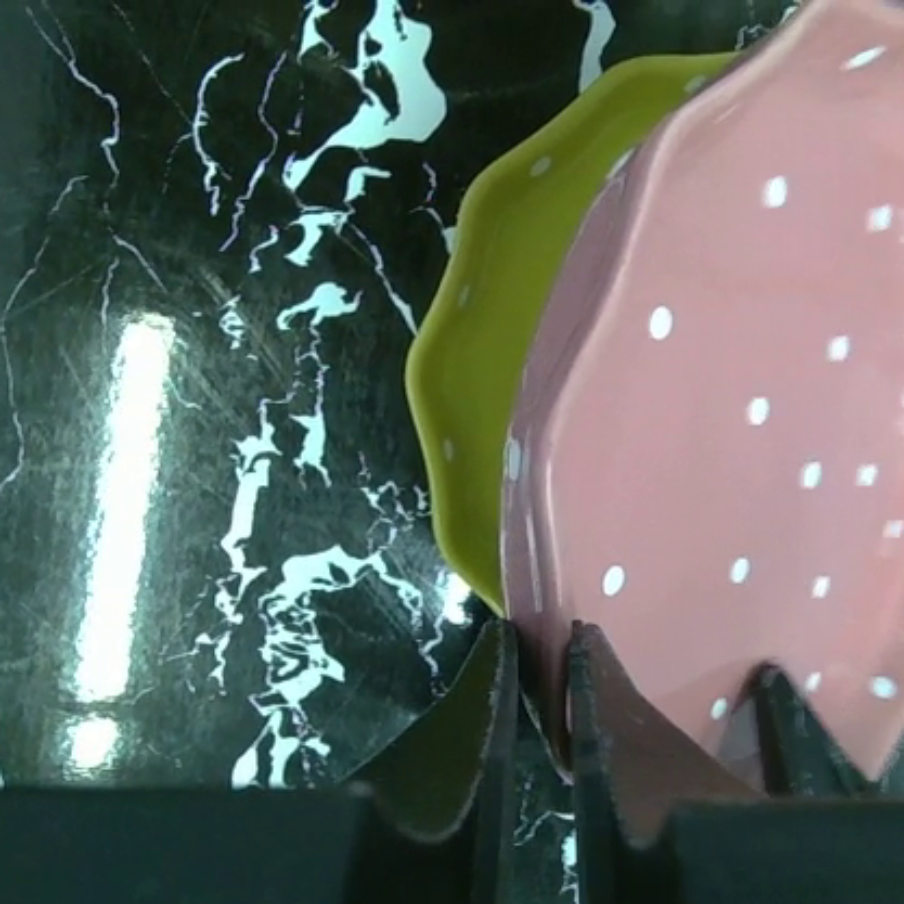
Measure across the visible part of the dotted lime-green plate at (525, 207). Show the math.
Real size ≈ 13.5 cm
Opposite edges: (434, 522), (625, 62)
Size in pixels = √((625 − 434)² + (522 − 62)²) = 498 px
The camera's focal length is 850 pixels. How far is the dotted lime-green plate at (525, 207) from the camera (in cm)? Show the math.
Depth = focal length × real size / size in pixels = 850 × 13.5 / 498 = 23.0 cm
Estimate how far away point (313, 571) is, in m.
0.25
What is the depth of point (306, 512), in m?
0.25
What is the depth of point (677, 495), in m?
0.16
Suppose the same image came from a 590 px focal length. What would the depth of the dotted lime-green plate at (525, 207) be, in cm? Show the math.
Depth = focal length × real size / size in pixels = 590 × 13.5 / 498 = 16.0 cm
